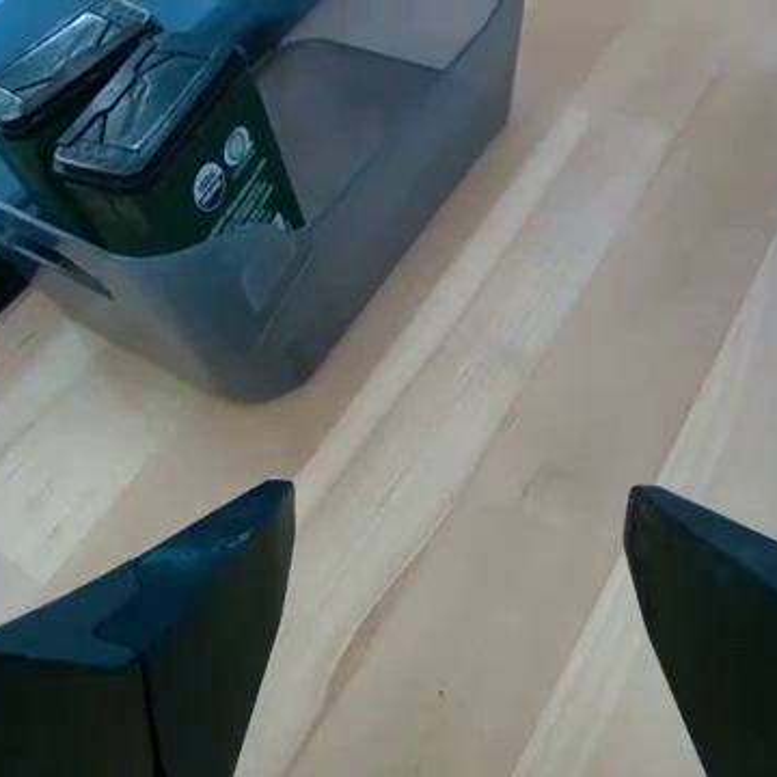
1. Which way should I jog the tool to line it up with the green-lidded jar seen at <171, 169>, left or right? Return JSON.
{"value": "left"}
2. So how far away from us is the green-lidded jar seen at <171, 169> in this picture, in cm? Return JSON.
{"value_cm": 18.1}
